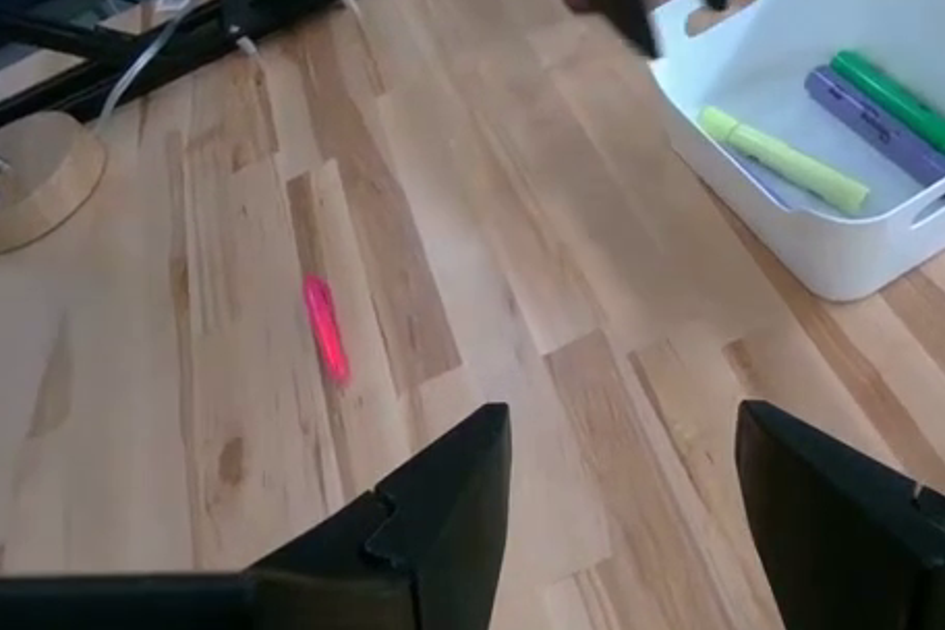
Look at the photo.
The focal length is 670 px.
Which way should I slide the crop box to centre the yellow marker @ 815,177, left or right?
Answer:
right
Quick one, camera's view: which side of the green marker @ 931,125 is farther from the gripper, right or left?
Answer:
right
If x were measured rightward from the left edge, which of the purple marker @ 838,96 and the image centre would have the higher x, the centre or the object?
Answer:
the object
